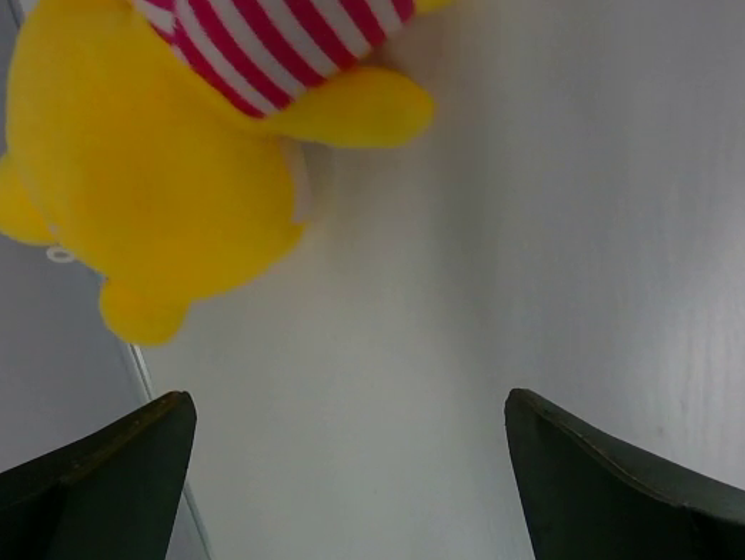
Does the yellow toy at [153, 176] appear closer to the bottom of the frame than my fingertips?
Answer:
no
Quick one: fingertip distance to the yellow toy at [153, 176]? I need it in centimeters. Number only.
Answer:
9.4
